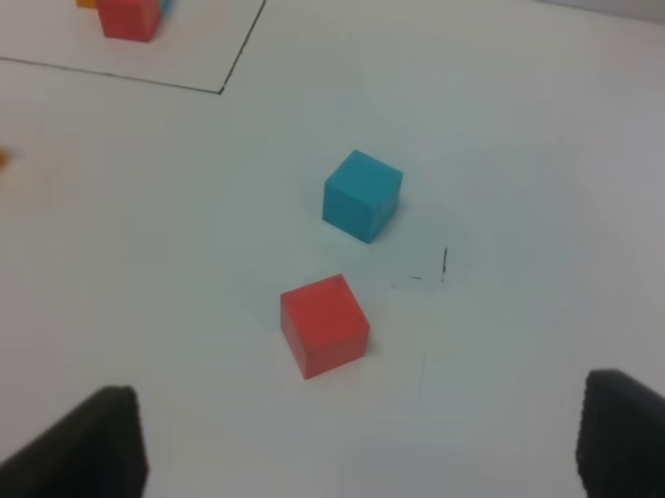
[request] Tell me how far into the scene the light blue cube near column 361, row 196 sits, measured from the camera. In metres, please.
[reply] Depth: 0.412 metres.
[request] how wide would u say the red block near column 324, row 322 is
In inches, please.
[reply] I'd say 1.9 inches.
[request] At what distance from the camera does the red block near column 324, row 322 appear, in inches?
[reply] Maybe 14.0 inches.
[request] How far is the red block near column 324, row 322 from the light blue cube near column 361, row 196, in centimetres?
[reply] Somewhere around 9.7 centimetres.
